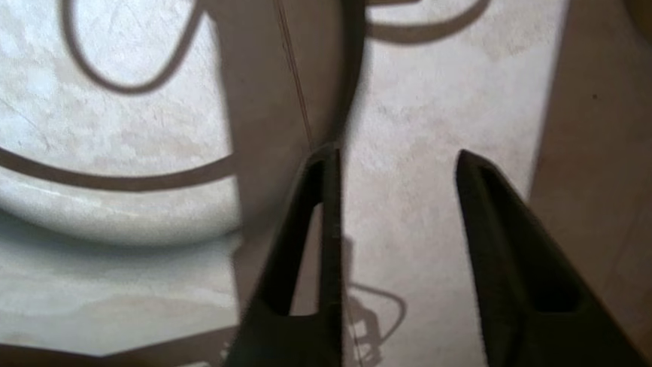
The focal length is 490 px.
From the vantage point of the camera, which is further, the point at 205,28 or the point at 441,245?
the point at 441,245

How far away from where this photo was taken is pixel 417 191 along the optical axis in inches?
15.40

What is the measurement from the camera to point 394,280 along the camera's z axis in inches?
18.38

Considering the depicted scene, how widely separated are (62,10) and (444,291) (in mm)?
404

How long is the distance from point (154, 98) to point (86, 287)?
191mm

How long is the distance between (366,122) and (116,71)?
0.157 meters

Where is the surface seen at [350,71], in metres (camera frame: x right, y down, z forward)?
(0.016, -0.071, 0.306)

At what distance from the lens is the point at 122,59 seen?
27.7 cm

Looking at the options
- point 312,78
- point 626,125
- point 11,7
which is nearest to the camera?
point 11,7

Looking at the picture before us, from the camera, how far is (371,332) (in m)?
0.522

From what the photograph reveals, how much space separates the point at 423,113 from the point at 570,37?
0.113m

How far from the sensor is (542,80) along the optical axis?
339 mm

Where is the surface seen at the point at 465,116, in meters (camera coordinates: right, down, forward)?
(0.102, -0.049, 0.348)

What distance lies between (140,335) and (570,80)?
42.6 cm

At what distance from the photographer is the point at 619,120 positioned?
1.239ft

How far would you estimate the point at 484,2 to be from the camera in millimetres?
290

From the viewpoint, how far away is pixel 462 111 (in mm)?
344

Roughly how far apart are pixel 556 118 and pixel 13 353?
501mm

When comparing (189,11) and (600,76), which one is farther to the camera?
(600,76)

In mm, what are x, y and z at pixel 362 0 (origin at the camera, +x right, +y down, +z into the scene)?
(21, -105, 276)

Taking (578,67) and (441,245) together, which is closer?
(578,67)

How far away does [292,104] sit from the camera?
31.6 centimetres

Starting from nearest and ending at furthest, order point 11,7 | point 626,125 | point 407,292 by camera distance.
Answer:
point 11,7
point 626,125
point 407,292
